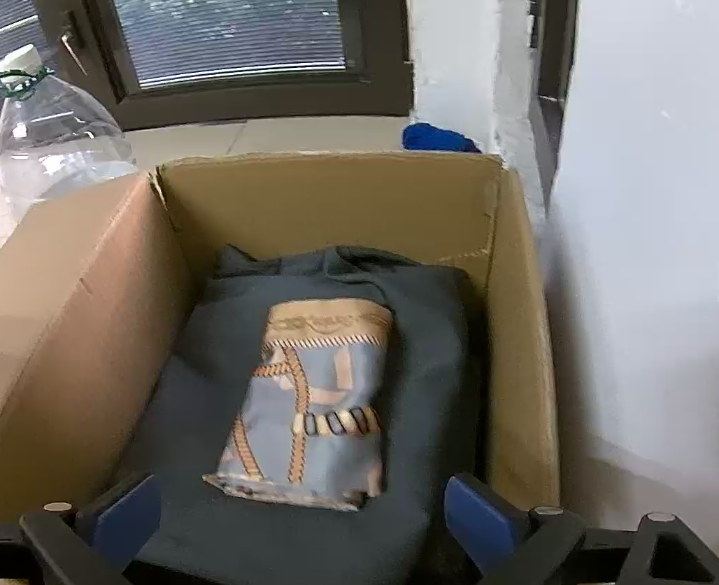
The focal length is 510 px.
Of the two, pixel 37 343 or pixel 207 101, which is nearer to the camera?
pixel 37 343

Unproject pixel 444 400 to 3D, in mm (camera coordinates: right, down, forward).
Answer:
(56, 69, 330)

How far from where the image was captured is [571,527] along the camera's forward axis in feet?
0.259

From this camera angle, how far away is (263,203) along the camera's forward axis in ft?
1.348

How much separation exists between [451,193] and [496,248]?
54 mm

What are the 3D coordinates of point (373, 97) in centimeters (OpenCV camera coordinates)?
(3.3, -39.0, 99.5)

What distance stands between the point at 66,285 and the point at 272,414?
0.546 feet

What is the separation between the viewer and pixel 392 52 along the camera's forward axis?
936mm

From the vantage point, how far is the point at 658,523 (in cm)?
7.5

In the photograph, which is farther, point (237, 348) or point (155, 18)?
point (155, 18)

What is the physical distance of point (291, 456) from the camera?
0.992ft

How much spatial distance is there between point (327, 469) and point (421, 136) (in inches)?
27.03

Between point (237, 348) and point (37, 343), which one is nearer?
point (37, 343)

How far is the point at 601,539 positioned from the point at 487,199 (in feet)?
1.106

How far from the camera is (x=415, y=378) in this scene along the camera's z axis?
1.116 ft

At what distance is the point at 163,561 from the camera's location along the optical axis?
0.275 m

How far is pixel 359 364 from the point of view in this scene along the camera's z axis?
0.335 meters

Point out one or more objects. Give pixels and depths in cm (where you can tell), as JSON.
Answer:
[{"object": "large clear water bottle", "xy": [51, 137]}, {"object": "open cardboard box", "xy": [318, 194], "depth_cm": 40.2}, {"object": "folded dark grey garment", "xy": [191, 376], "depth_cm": 39.7}]
